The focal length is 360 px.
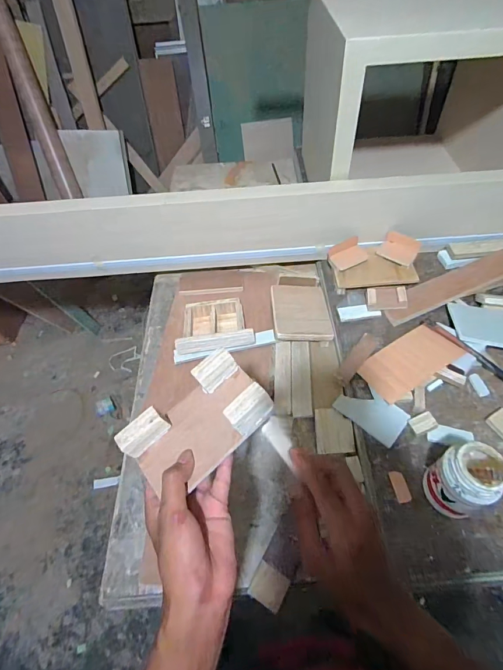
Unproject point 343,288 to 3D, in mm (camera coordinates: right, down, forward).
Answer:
(207, -110, 812)

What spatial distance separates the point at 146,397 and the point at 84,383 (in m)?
1.09

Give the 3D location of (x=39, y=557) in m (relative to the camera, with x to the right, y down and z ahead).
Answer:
(-0.731, 0.760, 1.362)

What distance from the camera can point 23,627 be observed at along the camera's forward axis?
50.27 inches

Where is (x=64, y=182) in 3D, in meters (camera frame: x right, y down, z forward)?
(-0.965, -0.797, 1.851)

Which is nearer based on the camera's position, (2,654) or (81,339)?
(2,654)

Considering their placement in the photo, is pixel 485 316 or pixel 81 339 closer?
pixel 485 316

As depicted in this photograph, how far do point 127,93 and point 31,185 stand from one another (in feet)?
2.32

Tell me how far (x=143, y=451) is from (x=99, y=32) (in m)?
2.10

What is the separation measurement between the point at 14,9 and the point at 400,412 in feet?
7.53

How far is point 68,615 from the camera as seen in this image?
1280 mm

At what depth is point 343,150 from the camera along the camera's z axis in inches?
27.80

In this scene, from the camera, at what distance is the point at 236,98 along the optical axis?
5.920 ft

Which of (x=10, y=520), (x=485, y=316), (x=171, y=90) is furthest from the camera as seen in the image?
(x=171, y=90)

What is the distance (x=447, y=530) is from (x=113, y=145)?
197.9cm

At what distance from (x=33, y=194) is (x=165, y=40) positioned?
109.8 centimetres

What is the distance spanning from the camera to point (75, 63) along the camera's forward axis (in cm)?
167.1

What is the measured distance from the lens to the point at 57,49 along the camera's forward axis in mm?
1644

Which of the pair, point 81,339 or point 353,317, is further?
point 81,339

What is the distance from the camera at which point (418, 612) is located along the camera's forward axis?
1.114 ft

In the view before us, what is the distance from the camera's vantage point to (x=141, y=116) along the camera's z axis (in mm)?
1908

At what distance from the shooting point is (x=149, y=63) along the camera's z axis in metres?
1.80

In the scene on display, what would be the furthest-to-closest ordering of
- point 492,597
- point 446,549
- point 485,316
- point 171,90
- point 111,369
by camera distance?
1. point 171,90
2. point 111,369
3. point 492,597
4. point 485,316
5. point 446,549
